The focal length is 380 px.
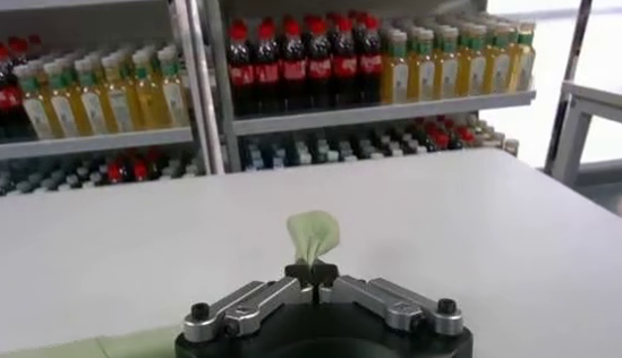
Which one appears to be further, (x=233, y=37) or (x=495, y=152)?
(x=233, y=37)

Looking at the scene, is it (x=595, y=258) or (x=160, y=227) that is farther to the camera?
(x=160, y=227)

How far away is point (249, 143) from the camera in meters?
1.269

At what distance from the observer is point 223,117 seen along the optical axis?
1.010m

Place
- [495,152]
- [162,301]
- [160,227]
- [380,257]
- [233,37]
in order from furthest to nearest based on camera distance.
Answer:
[233,37]
[495,152]
[160,227]
[380,257]
[162,301]

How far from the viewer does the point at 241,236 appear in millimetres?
392

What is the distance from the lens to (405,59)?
1055 millimetres

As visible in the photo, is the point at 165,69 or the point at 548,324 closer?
the point at 548,324

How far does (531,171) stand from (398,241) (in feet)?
0.815

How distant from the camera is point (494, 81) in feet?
3.603

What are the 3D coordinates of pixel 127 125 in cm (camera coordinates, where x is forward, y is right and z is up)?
(101.8, -50.4, 14.7)

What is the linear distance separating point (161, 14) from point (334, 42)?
0.625 meters

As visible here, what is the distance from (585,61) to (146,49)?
186.6 centimetres

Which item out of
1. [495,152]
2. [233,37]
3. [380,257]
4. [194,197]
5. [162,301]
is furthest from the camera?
[233,37]

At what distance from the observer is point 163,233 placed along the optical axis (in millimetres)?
402

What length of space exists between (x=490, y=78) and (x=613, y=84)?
28.4 centimetres

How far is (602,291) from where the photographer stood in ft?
0.974

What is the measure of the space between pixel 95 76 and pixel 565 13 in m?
1.759

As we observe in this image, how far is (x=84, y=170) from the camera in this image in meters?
1.180

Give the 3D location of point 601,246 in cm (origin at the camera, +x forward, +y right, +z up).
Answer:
(34.9, 26.8, -6.2)

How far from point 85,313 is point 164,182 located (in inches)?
9.51

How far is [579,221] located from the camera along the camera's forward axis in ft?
1.267

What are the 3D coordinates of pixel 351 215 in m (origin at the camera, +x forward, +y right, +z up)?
(0.418, 0.045, -0.041)
